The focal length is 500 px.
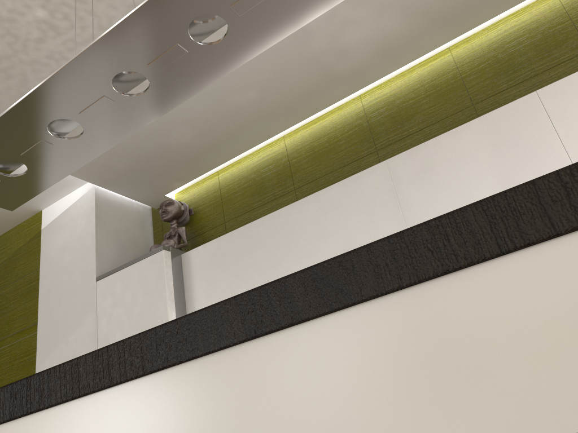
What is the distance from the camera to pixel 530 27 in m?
2.39

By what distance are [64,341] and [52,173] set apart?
1.49m

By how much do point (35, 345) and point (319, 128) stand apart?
2.13 m

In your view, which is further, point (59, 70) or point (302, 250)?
point (302, 250)

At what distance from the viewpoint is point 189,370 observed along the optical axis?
0.58m

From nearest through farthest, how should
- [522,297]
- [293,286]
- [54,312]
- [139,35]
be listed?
1. [522,297]
2. [293,286]
3. [139,35]
4. [54,312]

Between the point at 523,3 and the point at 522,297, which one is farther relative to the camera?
the point at 523,3

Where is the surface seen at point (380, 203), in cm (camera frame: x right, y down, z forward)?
(40, -6, 218)

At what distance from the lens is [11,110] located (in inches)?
56.4

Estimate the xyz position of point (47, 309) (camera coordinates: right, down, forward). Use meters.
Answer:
(-1.46, 0.56, 3.04)

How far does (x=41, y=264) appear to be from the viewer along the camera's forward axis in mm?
3212

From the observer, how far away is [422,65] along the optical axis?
2649 mm

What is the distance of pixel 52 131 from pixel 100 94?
0.29 m

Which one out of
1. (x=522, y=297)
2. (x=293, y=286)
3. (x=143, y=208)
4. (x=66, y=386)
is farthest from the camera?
(x=143, y=208)

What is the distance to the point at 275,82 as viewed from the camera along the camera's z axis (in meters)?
2.54

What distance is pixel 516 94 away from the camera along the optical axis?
7.65ft

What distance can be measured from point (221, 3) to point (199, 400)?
3.28ft

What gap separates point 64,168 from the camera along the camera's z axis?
5.65 ft

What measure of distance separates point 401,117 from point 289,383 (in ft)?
7.59

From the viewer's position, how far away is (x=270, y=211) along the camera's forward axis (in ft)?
9.59

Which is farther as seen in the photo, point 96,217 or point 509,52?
point 96,217

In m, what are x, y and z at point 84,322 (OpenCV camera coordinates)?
(-1.15, 0.59, 2.81)

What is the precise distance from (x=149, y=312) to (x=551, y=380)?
2.39 meters
